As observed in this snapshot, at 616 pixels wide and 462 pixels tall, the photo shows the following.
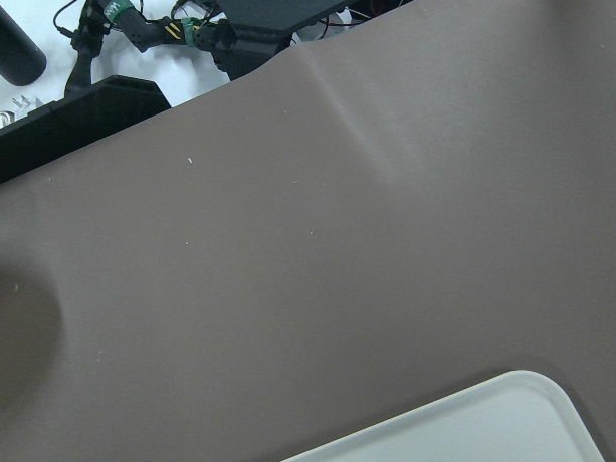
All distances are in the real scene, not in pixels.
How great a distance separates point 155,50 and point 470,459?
657 mm

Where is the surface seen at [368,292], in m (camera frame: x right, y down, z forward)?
(0.054, 0.055, 0.416)

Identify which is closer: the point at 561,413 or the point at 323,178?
the point at 561,413

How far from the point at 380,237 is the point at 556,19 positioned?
0.314m

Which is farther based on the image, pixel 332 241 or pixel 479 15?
pixel 479 15

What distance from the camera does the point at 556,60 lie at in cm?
48.3

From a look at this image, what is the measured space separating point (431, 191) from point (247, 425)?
26.7cm

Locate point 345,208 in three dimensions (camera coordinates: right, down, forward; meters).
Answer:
(0.036, -0.022, 0.451)

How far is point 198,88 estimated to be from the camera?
0.659m

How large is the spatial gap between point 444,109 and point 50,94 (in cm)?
56.0

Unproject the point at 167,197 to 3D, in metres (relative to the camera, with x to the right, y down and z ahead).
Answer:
(-0.146, -0.035, 0.484)

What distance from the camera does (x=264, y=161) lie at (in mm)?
484

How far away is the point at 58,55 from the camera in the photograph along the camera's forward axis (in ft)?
2.320

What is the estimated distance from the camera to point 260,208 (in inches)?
18.27

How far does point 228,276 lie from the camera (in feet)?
1.447

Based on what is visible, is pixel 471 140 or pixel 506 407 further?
pixel 471 140

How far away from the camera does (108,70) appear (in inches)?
27.27

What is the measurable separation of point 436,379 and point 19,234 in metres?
0.441

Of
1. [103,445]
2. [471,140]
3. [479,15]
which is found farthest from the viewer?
[479,15]

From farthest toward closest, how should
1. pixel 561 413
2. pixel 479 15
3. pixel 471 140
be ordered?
pixel 479 15
pixel 471 140
pixel 561 413

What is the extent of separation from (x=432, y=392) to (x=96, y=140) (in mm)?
446

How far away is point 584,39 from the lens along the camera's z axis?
0.488m

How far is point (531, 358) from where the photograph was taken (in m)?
0.377
